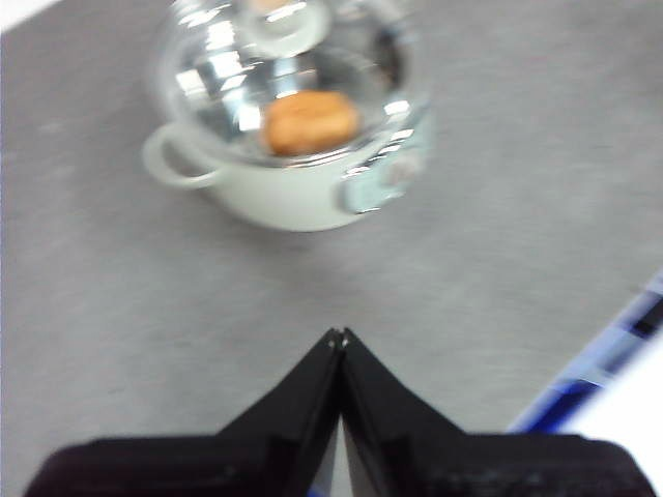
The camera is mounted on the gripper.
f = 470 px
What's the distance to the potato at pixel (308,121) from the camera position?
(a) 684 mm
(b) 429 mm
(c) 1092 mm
b
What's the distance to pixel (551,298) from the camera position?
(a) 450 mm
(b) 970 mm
a
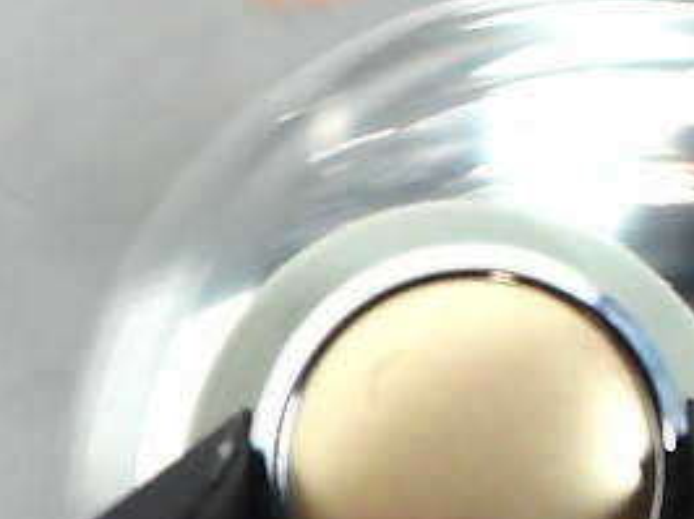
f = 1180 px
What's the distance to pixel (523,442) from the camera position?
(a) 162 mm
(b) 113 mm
b
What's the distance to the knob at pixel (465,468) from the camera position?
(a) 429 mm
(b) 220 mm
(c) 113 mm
c
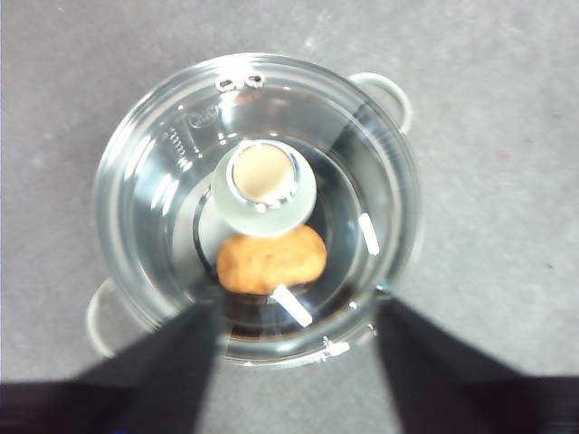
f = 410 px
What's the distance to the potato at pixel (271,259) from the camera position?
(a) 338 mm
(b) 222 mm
a
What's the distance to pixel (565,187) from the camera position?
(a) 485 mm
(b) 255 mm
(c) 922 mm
a
